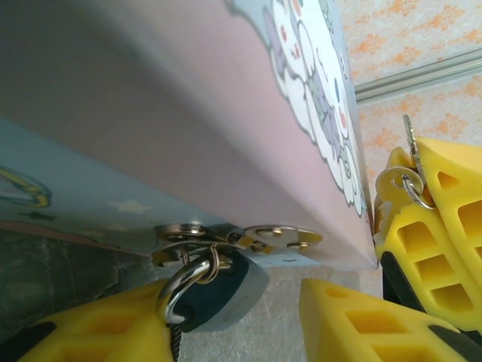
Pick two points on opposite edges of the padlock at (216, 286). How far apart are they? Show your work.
Real span ≈ 2.6 cm
Edges: (179, 325), (246, 257)
Span in pixels = √((246 - 179)² + (325 - 257)²) = 95 px
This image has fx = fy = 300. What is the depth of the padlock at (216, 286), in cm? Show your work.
Distance = focal length · real span / span in pixels = 300 · 2.6 / 95 = 8.2 cm
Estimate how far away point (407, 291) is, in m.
0.106
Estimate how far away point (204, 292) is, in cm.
8.6
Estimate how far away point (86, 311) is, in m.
0.068
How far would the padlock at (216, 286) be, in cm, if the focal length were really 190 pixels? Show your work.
Distance = focal length · real span / span in pixels = 190 · 2.6 / 95 = 5.2 cm
